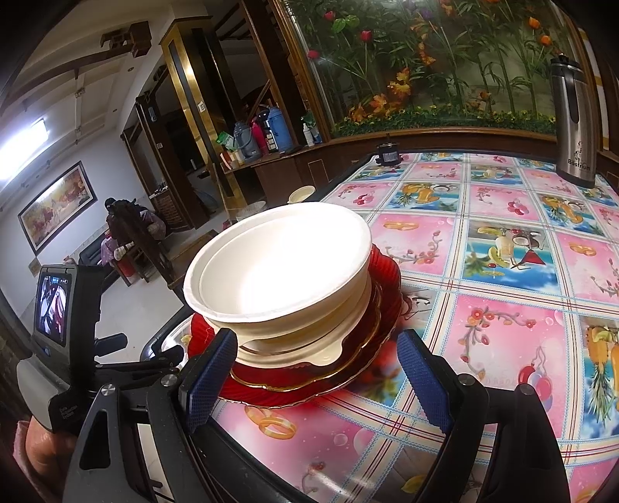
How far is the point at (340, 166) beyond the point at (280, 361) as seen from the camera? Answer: About 135.3 cm.
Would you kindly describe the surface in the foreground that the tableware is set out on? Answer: It is a table covered with a colourful, patterned tablecloth in pink and blue squares.
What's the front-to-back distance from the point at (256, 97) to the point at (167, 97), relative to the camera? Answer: About 78.8 cm.
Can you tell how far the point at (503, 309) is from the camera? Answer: About 16.8 cm.
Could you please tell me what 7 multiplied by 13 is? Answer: Ninety-one
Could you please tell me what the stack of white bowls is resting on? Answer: Red plates with gold rims
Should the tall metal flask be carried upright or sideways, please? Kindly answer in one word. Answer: Upright
